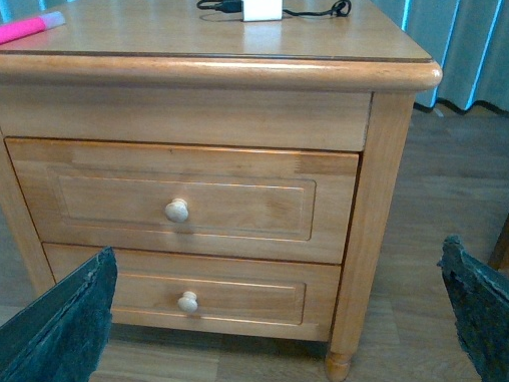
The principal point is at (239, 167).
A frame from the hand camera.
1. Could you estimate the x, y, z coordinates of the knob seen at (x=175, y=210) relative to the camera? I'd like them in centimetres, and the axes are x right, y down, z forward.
-6.9, 4.6, 42.8
